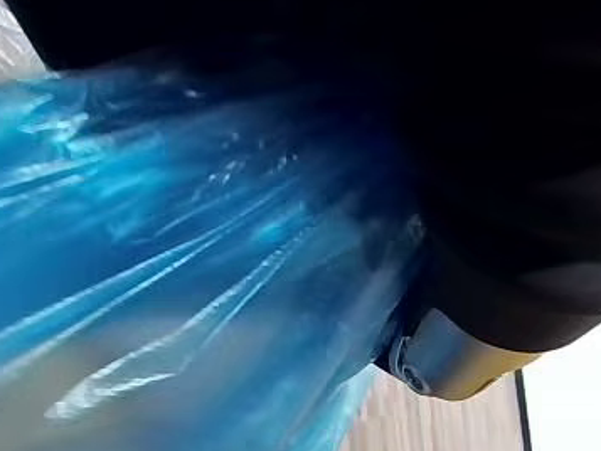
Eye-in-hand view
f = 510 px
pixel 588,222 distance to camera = 5.6 centimetres
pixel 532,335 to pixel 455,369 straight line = 1.6 centimetres
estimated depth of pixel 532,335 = 6.9 centimetres
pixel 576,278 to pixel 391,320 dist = 3.0 centimetres
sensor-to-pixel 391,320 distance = 8.2 centimetres
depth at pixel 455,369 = 8.0 centimetres
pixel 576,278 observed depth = 6.1 centimetres
